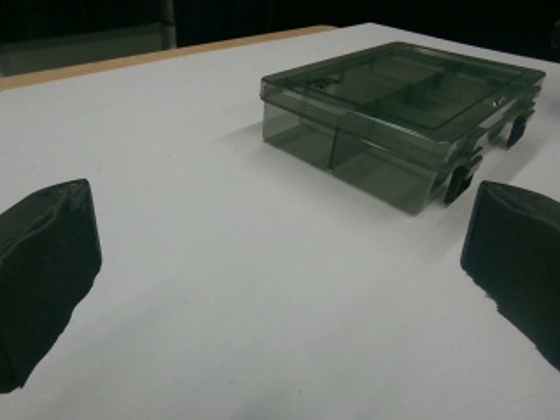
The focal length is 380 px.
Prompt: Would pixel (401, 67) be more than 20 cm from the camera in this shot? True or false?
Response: True.

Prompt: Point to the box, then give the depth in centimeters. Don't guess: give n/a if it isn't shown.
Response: (399, 119), 22 cm

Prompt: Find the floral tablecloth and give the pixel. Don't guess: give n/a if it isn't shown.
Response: n/a

